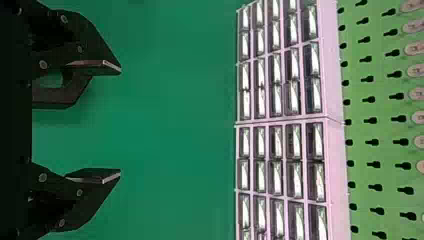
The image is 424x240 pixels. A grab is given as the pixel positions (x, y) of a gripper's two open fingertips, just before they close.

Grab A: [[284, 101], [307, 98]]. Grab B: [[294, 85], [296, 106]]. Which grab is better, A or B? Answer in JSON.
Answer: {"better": "A", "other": "too_narrow"}

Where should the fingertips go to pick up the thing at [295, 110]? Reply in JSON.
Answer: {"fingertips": [[286, 95], [304, 90]]}

